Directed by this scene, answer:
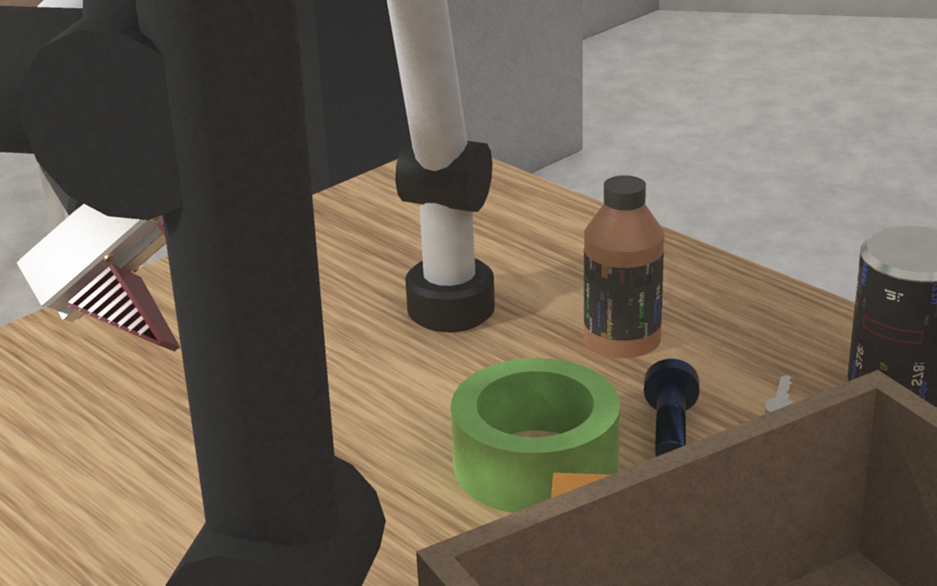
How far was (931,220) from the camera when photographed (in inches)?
102.87

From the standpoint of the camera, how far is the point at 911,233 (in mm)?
1034

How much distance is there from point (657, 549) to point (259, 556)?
24.2 centimetres

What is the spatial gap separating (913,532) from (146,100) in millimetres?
512

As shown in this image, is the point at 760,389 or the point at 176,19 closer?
the point at 176,19

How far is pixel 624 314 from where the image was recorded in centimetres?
109.7

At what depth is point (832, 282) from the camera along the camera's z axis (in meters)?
2.439

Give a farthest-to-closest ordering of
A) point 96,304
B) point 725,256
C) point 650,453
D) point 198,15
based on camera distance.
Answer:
point 725,256, point 650,453, point 96,304, point 198,15

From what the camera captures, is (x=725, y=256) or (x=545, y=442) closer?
(x=545, y=442)

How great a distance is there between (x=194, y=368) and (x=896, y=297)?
20.84 inches

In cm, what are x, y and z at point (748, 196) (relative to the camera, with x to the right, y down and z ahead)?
(50.0, -17.2, 271.7)

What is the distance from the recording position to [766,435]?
2.700ft

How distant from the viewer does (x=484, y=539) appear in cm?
75.2

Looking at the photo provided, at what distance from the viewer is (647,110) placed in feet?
10.076

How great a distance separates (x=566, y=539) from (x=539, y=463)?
16.4 centimetres

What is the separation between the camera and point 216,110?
57.9 cm

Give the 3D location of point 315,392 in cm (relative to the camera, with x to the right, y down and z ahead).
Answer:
(-6.7, 4.3, 66.3)
